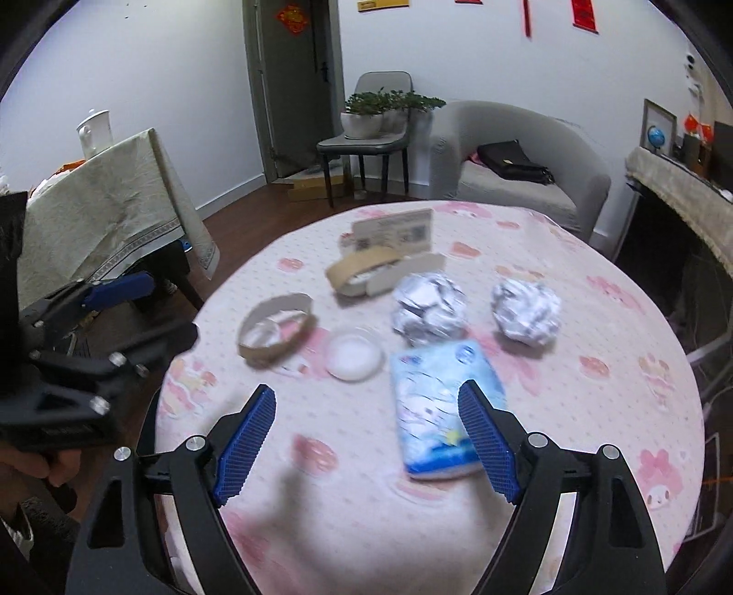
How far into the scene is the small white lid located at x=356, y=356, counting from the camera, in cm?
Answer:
18.5
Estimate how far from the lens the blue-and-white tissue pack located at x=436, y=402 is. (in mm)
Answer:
139
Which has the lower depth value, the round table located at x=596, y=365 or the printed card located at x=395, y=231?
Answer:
round table
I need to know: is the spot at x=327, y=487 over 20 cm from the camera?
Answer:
no
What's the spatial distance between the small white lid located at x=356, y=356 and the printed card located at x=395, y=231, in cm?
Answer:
11.1
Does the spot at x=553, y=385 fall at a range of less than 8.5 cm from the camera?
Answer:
no
